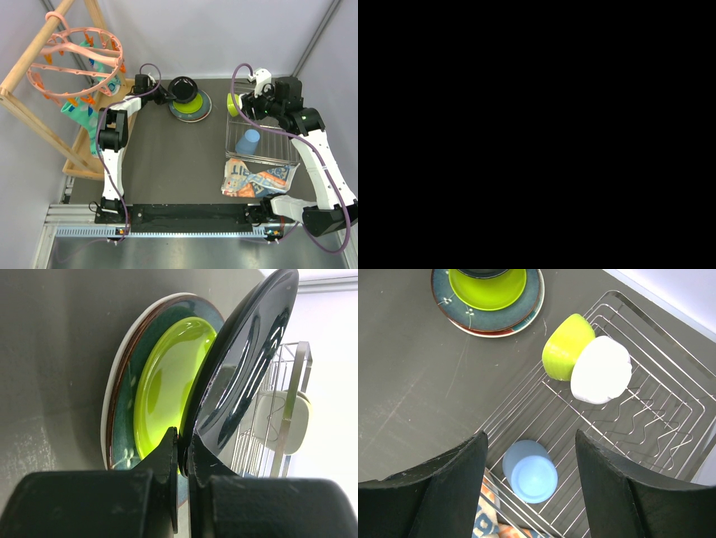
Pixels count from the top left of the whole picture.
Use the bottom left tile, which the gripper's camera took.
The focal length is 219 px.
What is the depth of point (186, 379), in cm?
22.0
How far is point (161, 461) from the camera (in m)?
0.09
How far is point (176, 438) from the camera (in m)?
0.12
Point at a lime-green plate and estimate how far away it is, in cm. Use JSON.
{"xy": [168, 382], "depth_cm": 19.6}
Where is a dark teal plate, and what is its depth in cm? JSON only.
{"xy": [126, 398], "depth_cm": 14.9}
